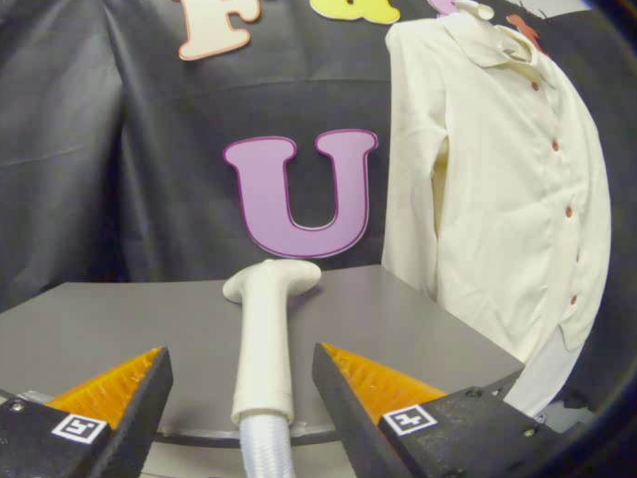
The distance from the camera to the spot at pixel (481, 207) is 28.5cm.
The camera depth at the spot at pixel (212, 353) is 20.7cm.
In camera coordinates, the spot at pixel (138, 250) has a depth of 52.8cm.
The distance separating the spot at pixel (131, 299) and the spot at pixel (212, 353) is roughly 18.6cm.
Measured from the camera, the farther of the spot at pixel (400, 111) and the spot at pixel (360, 393) is the spot at pixel (400, 111).
